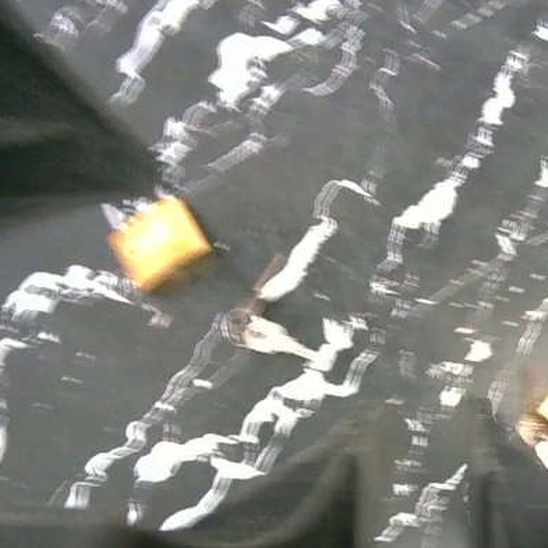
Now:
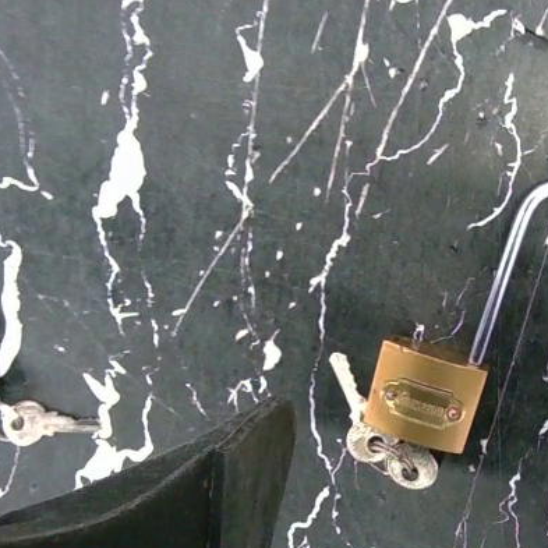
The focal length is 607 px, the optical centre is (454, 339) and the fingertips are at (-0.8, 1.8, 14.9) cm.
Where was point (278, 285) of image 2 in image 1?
[503, 307]
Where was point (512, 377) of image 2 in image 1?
out of view
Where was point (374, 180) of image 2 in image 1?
out of view
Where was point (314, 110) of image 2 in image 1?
out of view
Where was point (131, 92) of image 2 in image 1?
[459, 164]
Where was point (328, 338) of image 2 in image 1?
[525, 353]
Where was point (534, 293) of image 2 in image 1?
out of view
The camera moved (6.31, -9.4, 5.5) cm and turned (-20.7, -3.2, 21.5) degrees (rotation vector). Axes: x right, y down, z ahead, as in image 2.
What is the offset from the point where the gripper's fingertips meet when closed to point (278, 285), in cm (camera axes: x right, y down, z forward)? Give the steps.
Same point in image 1: (503, 307)
Lens distortion: small
With the camera's turn undone = (503, 307) rotated by (20.7, 3.2, -21.5) degrees = (483, 52)
Parallax in y = 52 - 285 = -233 px
Pixels from centre = 52 - 339 = -287 px
Depth = (focal length * move down - pixels from centre * move ahead) / parallax = (607 * (-9.4) - (-287) * 5.5) / (-233) = (-5705.8 - (-1578.5)) / (-233) = -4127.3 / (-233) = 17.7 cm
Right of the camera = (x - centre x) * depth / focal length = (278 - 454) * 17.7 / 607 = -5.1 cm
Down from the camera = (y - centre y) * depth / focal length = (285 - 339) * 17.7 / 607 = -1.6 cm
Offset = (right, down, depth) - fingertips = (-5.1, -1.6, 17.7) - (-0.8, 1.8, 14.9) = (-4.3, -3.4, 2.8) cm
Between the fingers? no
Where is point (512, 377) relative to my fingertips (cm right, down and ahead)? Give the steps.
Same point in image 1: out of view, so can't triangulate
Estimated depth ≈ 17.2 cm
Right of the camera = (x - centre x) * depth / focal length = (512 - 454) * 17.2 / 607 = 1.6 cm
Down from the camera = (y - centre y) * depth / focal length = (377 - 339) * 17.2 / 607 = 1.1 cm
Offset = (right, down, depth) - fingertips = (1.6, 1.1, 17.2) - (-0.8, 1.8, 14.9) = (2.4, -0.7, 2.3) cm
Between the fingers? no
